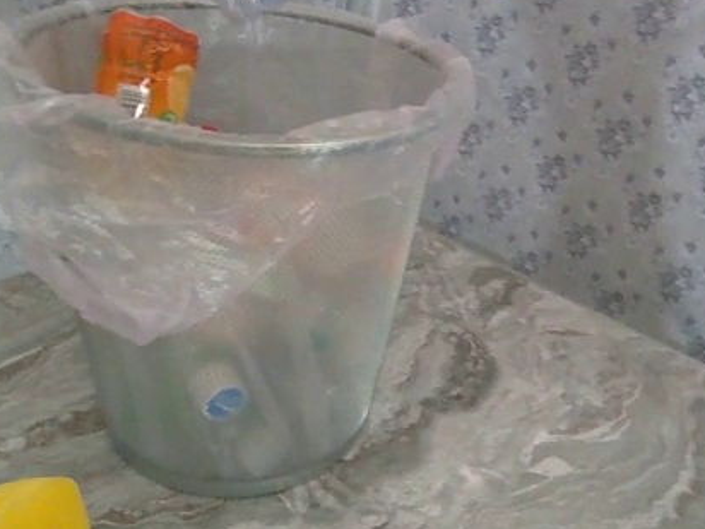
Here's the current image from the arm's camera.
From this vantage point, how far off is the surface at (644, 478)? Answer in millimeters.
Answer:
approx. 519 millimeters
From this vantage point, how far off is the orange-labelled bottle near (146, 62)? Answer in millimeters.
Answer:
approx. 435 millimeters
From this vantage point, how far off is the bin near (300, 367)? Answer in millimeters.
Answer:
approx. 424 millimeters
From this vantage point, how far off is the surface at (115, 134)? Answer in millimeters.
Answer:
approx. 304 millimeters
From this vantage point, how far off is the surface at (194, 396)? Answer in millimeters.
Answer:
approx. 414 millimeters
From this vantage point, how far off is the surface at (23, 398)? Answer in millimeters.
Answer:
approx. 539 millimeters
